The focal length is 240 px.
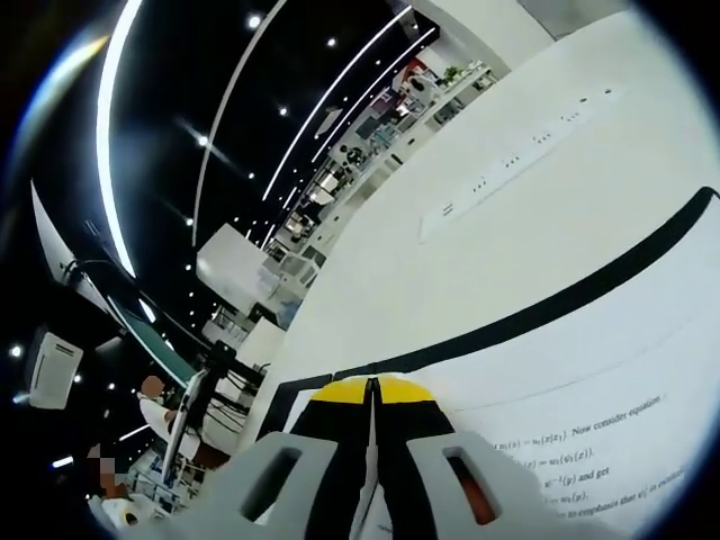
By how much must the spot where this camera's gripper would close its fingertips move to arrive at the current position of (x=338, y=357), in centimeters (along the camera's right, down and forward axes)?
(-3.5, 2.2, 10.7)

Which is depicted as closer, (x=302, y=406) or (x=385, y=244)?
(x=302, y=406)

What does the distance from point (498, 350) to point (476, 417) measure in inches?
1.17

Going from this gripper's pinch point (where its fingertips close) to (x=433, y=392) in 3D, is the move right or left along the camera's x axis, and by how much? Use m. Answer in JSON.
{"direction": "right", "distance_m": 0.027}

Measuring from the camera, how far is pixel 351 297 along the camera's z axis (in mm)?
313

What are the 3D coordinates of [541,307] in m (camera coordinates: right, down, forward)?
(0.075, 0.014, 0.083)

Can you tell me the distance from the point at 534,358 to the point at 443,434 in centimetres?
4.4

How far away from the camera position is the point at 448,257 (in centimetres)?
18.2

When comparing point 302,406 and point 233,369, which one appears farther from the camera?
point 233,369

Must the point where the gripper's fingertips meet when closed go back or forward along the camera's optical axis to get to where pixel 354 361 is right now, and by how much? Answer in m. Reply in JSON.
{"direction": "forward", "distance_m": 0.073}

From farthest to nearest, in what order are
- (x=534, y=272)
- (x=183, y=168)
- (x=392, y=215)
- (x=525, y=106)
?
1. (x=183, y=168)
2. (x=392, y=215)
3. (x=525, y=106)
4. (x=534, y=272)

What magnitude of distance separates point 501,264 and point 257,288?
4298mm

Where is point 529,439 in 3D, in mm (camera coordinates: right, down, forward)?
(52, 53, 50)

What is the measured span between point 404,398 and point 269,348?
1858mm

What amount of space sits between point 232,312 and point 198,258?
136.0cm

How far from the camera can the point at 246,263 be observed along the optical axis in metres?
4.05

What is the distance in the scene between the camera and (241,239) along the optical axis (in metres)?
4.29

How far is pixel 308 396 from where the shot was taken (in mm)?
223

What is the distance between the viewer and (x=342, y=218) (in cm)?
248.7

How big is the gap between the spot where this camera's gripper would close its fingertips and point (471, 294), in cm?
7.7

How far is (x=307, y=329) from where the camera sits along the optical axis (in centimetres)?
40.4

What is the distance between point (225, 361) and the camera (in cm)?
46.0

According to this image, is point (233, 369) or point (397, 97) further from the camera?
point (397, 97)

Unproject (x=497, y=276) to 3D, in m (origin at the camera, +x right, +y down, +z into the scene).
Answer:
(0.075, 0.001, 0.123)

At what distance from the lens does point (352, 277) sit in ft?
1.22

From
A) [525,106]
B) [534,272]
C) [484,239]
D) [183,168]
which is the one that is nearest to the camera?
[534,272]

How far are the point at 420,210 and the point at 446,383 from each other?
25.3cm
